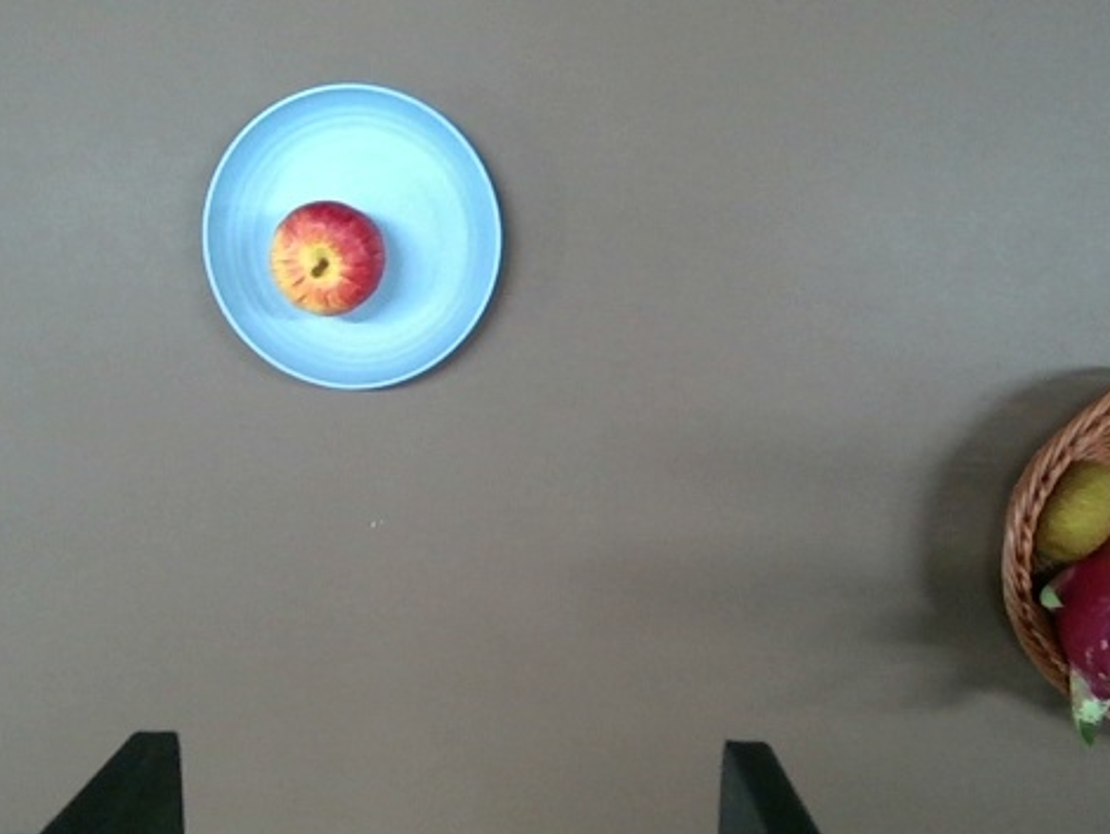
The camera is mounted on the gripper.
Query: Would nudging the camera leftward bring the apple closer to the middle of the view?
Result: yes
Query: If I pad the canvas so the apple ends up centred, which side needs no padding, left or right?
Result: right
Query: Answer true or false: the blue plate at 353,142 would be the longer one if set beside the apple.
Result: true
Query: Would turning the camera left swing it toward or away from the yellow-green fruit at 1082,509?
Result: away from
Query: In a largest-first ranking, would it be wrong to place the blue plate at 353,142 ahead of the apple?
Result: no
